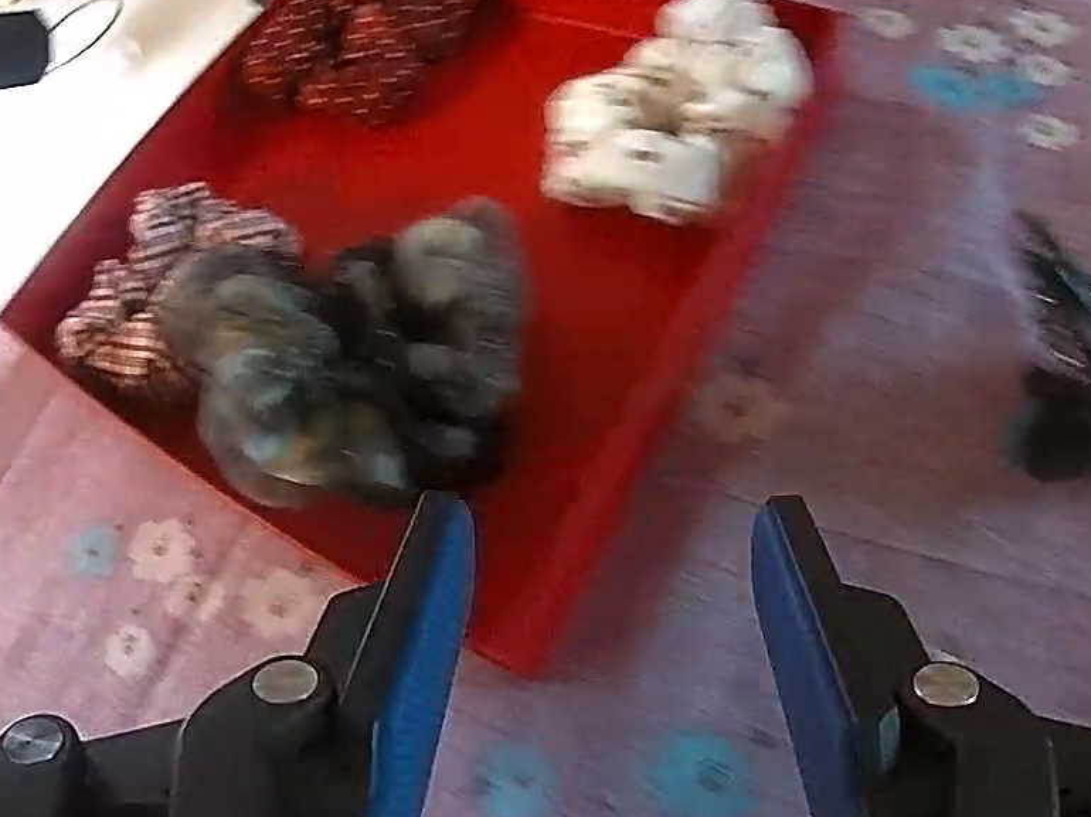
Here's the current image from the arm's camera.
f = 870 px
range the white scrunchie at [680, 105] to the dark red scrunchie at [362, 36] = 13.5 cm
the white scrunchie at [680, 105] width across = 8.8 cm
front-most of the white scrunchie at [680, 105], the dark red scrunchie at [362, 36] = the white scrunchie
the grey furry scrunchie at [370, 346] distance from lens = 22.0 cm
